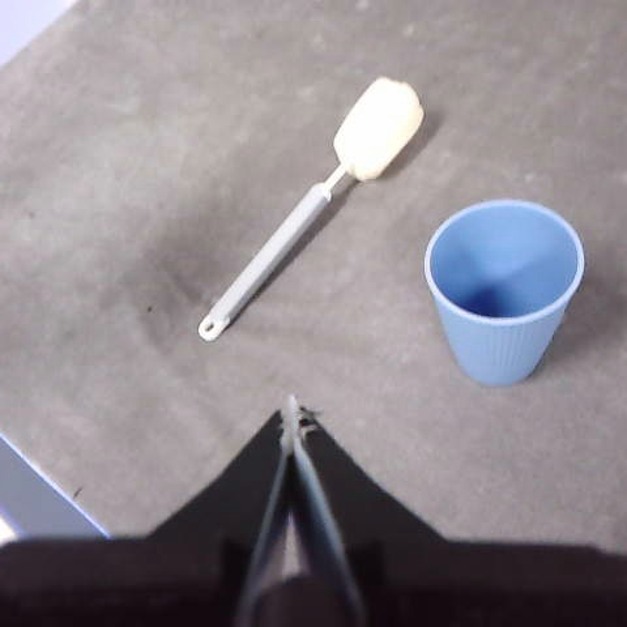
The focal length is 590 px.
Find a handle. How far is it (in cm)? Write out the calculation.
Location: (248, 281)
Opposite edges: (202, 338), (326, 186)
Size in pixels = √((326 − 202)² + (338 − 186)²) = 196 px
Actual size ≈ 16.9 cm
Depth = focal length × actual size / size in pixels = 590 × 16.9 / 196 = 50.9 cm
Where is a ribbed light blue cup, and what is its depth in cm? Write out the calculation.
Location: (504, 260)
Opposite edges: (456, 358), (534, 204)
Size in pixels = √((534 − 456)² + (358 − 204)²) = 173 px
Actual size ≈ 10.7 cm
Depth = focal length × actual size / size in pixels = 590 × 10.7 / 173 = 36.5 cm
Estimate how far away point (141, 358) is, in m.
0.487
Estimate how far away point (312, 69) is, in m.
0.632
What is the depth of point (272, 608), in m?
0.077
